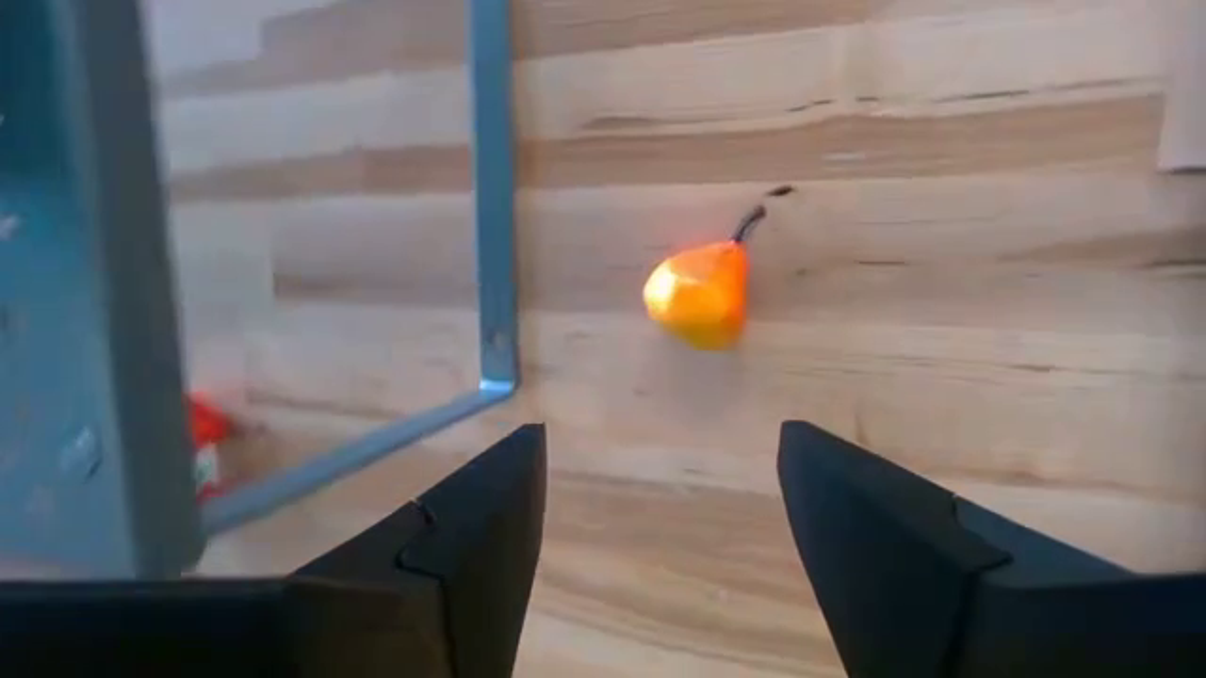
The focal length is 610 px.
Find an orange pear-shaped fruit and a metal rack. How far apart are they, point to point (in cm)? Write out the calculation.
Orange pear-shaped fruit: pixel (701, 294), depth ≈ 17.2 cm
Metal rack: pixel (114, 283), depth ≈ 9.6 cm
Offset in the image plane ≈ 10.4 cm
Depth offset = 17.2 - 9.6 = 7.6 cm
Straight-line distance = sqrt(offset in the image plane^2 + depth offset^2) = sqrt(10.4^2 + 7.6^2) = 12.9 cm
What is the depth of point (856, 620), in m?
0.080
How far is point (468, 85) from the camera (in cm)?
21.2
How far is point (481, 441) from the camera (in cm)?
23.0
